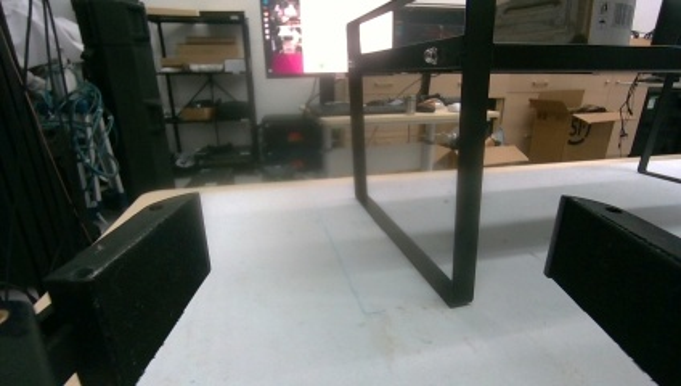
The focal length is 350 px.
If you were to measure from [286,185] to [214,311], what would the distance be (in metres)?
0.237

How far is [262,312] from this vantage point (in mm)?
217

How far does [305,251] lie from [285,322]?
83 millimetres

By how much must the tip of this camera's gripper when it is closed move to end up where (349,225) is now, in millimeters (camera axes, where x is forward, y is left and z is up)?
(214, 2, -23)

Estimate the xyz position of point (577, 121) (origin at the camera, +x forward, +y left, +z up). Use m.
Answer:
(2.421, -1.655, 0.504)

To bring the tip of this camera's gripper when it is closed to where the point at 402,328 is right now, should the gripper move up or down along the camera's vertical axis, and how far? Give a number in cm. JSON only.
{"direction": "down", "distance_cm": 7.1}

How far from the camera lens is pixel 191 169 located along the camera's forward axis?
281.6 centimetres

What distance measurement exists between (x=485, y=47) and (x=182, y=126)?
330.8 centimetres

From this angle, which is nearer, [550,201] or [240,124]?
[550,201]

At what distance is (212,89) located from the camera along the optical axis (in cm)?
304.4

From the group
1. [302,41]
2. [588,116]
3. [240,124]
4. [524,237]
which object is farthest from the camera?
[240,124]

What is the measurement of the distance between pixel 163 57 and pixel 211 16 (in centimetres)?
60.8

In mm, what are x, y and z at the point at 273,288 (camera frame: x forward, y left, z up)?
(240, 46, -65)

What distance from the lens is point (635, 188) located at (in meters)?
0.425

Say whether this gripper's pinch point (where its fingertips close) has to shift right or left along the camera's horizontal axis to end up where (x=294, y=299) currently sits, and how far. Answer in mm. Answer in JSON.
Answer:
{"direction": "left", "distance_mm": 40}

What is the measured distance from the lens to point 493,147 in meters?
2.272

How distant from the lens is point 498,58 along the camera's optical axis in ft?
0.623

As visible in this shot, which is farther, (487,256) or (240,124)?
(240,124)

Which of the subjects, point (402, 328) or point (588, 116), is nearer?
point (402, 328)

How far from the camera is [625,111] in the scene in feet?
8.326

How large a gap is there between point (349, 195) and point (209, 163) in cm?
264.6

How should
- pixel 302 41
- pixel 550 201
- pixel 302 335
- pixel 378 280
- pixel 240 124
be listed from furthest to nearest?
pixel 240 124 > pixel 302 41 > pixel 550 201 > pixel 378 280 > pixel 302 335

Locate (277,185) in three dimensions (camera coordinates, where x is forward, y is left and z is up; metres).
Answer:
(0.440, 0.080, 0.010)

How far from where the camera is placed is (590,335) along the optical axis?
7.71 inches

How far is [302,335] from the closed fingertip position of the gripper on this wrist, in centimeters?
11.6

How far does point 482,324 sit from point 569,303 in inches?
2.55

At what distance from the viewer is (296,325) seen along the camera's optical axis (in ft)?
0.674
